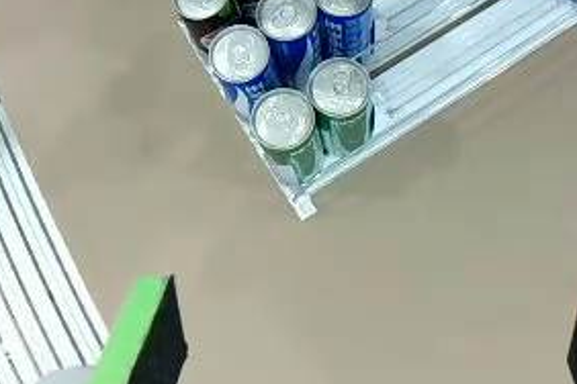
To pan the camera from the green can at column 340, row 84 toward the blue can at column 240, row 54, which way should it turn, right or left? left
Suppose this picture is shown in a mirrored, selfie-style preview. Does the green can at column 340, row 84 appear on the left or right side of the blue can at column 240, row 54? left
